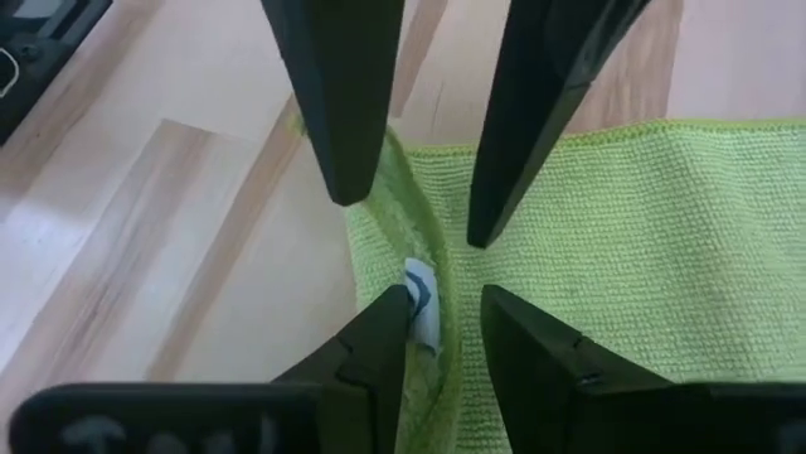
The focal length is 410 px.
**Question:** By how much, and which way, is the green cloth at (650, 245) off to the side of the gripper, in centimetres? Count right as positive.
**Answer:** 6.7

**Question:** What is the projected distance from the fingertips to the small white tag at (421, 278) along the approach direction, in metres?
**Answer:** 0.012

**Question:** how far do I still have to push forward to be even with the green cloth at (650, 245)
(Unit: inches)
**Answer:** 0.9

